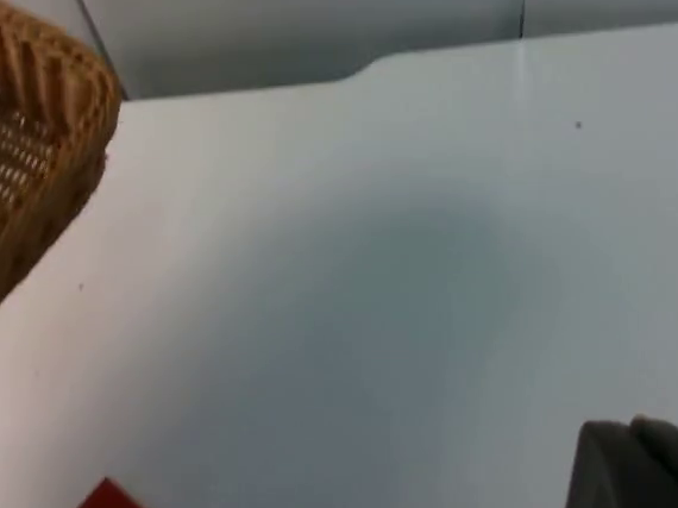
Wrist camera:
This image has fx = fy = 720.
(1) Report the depth value at pixel column 532, row 124. Use m. A rough figure will do.
Solution: 0.58 m
(2) Find the distance between pixel column 169, row 152 and the camera. Use m. A rough figure will do.
Solution: 0.63 m
(3) Pixel column 575, row 500 — depth? Use m. A rough figure will do.
Solution: 0.12 m
